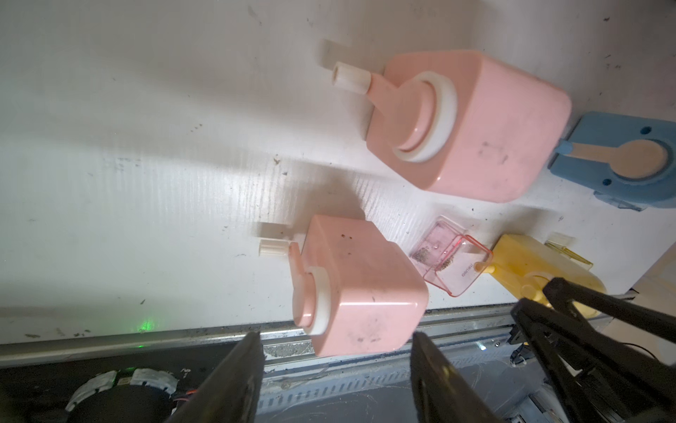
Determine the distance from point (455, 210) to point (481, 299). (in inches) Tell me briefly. Point (455, 210) and point (481, 299) are 6.6in apart.
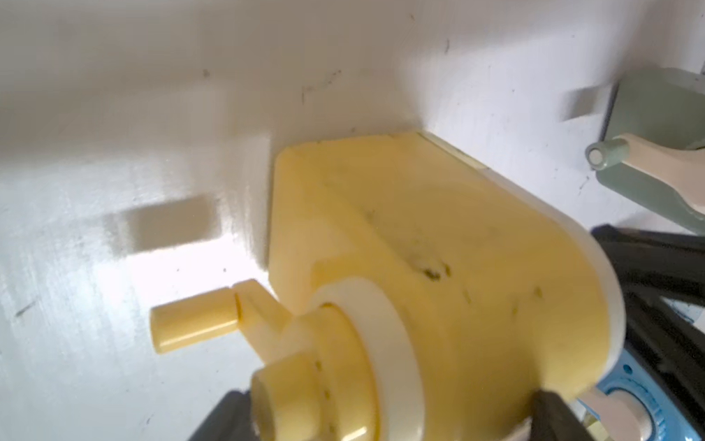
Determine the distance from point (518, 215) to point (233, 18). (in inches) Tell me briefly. Point (518, 215) and point (233, 18) are 3.3in apart.
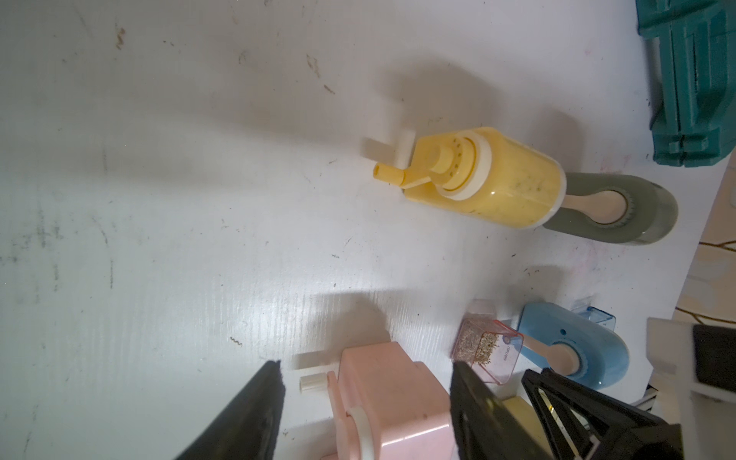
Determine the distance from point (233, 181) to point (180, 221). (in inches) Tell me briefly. Point (233, 181) and point (180, 221) are 1.4in apart.
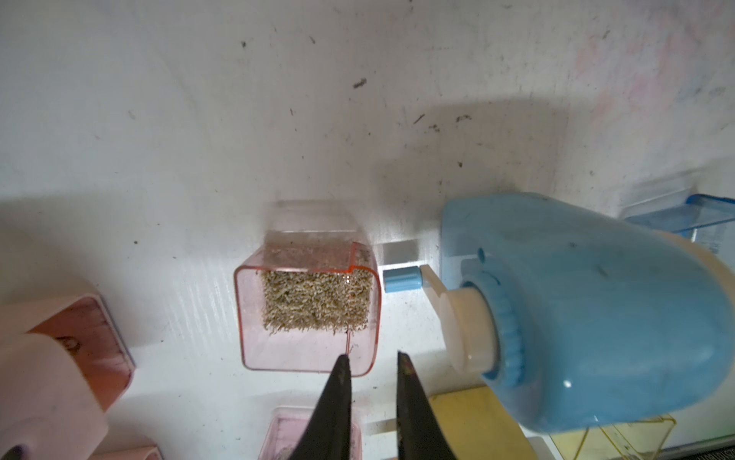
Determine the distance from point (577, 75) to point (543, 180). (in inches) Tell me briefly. Point (577, 75) and point (543, 180) are 1.9in apart.
